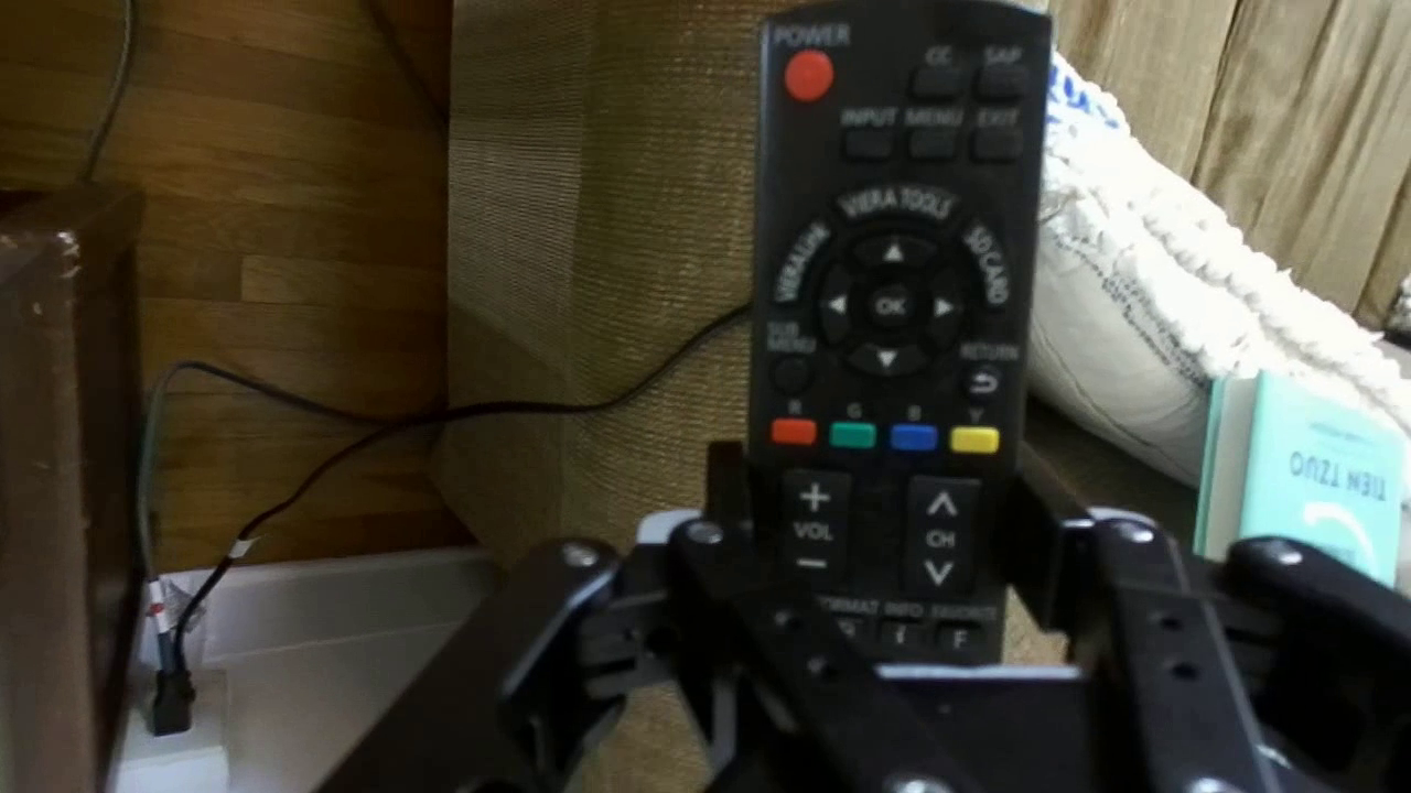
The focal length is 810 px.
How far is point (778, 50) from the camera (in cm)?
14.1
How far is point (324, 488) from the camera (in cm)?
97.1
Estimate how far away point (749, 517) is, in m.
0.131
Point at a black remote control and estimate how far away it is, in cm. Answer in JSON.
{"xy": [904, 80], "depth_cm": 13.9}
